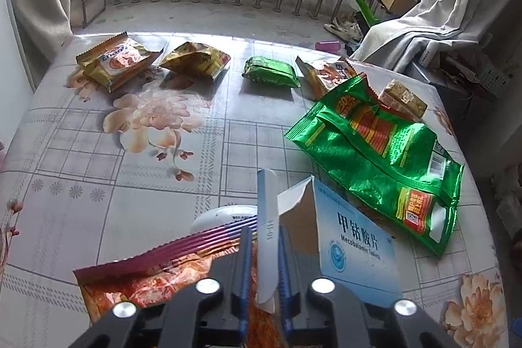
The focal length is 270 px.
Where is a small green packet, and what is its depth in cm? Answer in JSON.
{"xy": [260, 70], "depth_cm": 33.0}
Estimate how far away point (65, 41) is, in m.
0.35
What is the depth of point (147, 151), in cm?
25.0
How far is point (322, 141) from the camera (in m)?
0.28
